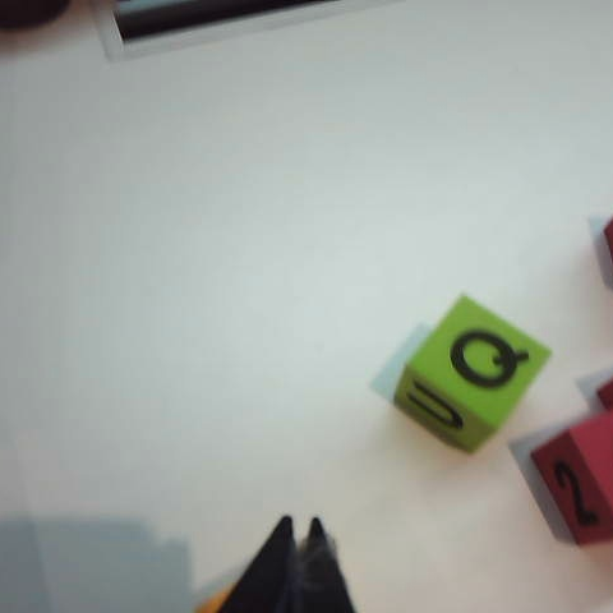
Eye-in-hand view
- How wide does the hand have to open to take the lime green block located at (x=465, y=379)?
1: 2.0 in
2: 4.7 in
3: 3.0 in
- 1
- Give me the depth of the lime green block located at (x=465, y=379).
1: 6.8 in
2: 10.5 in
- 2
